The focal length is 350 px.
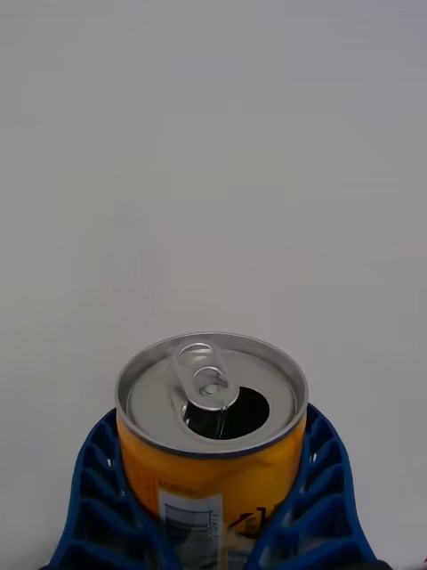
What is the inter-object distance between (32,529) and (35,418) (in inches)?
3.89

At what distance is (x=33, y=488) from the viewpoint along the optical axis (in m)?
0.220

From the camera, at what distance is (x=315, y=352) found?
0.232 metres

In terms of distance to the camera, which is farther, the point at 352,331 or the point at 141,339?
the point at 352,331

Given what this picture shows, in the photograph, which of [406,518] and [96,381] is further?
[406,518]

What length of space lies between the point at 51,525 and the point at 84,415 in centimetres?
9.9

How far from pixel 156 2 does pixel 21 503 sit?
0.294 meters

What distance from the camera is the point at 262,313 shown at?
211 mm

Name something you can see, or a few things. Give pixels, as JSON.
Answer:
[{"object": "slim orange can", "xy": [212, 427]}]

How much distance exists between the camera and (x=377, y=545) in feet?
1.231

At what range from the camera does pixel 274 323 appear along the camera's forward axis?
0.706 ft

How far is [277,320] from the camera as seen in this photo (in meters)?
0.215

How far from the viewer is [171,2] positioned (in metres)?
0.158

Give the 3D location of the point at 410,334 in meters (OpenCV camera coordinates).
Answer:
(0.144, 0.034, 0.250)

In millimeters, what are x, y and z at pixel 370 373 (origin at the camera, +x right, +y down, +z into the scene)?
(117, 63, 253)

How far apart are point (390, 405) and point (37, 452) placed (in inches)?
10.03

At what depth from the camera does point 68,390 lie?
0.646 ft

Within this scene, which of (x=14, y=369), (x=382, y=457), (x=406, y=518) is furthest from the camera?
(x=406, y=518)
